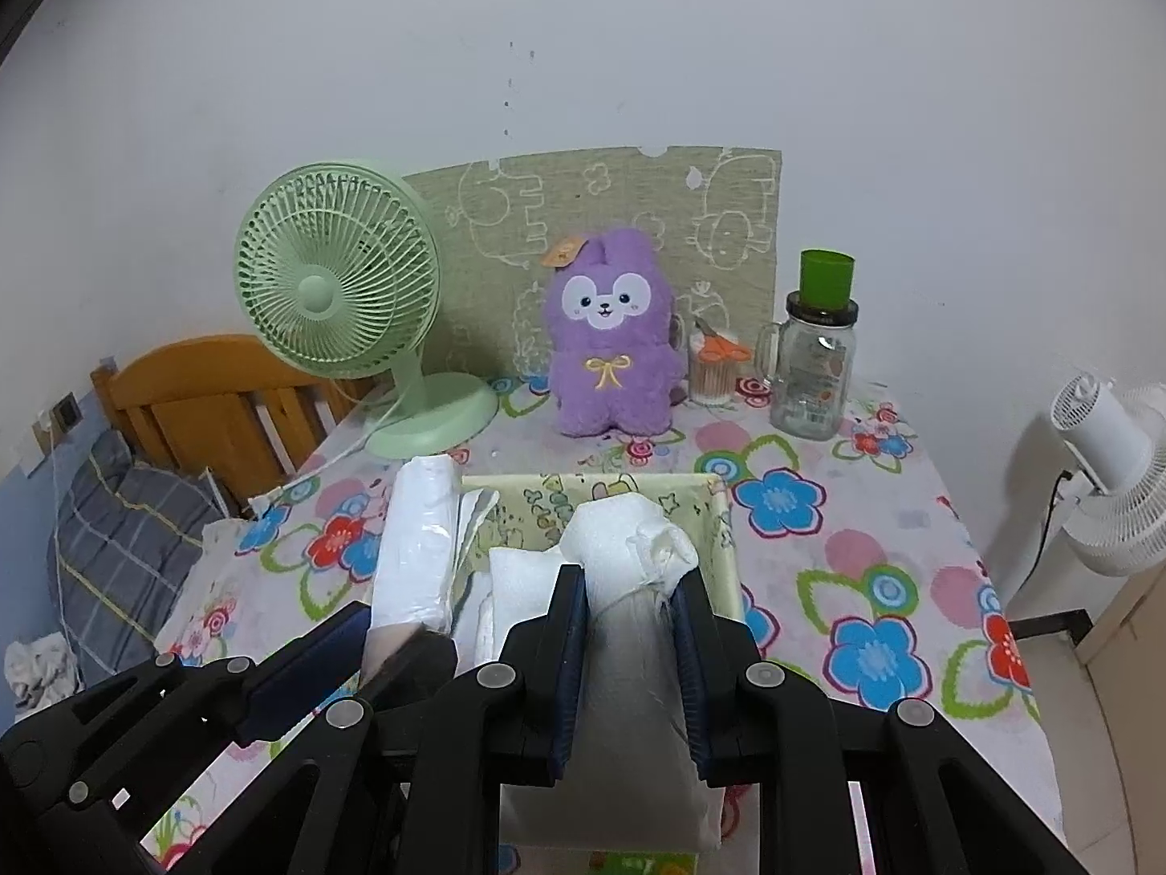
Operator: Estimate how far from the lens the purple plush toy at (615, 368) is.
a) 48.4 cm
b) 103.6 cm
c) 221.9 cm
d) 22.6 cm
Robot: a
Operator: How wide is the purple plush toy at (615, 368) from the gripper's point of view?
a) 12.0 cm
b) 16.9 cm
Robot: a
